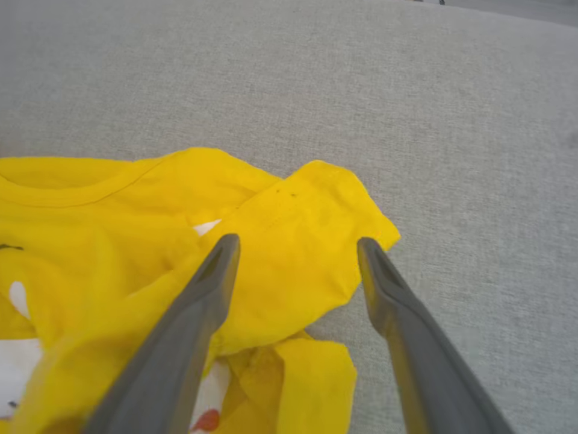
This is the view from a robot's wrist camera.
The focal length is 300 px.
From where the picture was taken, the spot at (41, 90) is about 21.2cm away.
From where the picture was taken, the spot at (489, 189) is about 18.2cm away.
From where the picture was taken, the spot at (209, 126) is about 19.8cm away.
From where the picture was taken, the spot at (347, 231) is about 16.0cm away.
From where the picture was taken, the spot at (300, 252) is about 15.3cm away.
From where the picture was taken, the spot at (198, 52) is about 22.4cm away.
